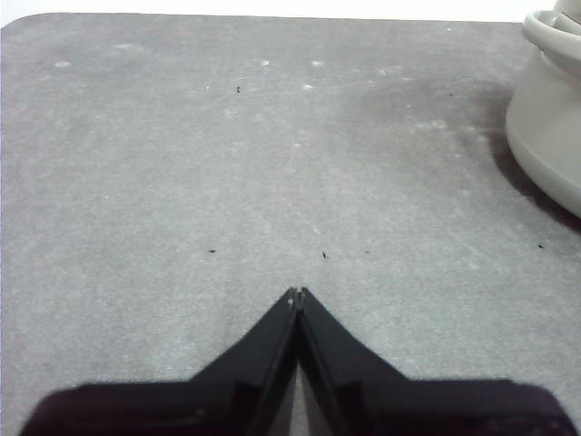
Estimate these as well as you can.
direct distance the grey worktop near x=182, y=163–the pot near x=549, y=127 (cm)	27.2
depth at the pot near x=549, y=127 (cm)	28.4
range to the grey worktop near x=182, y=163 (cm)	33.8
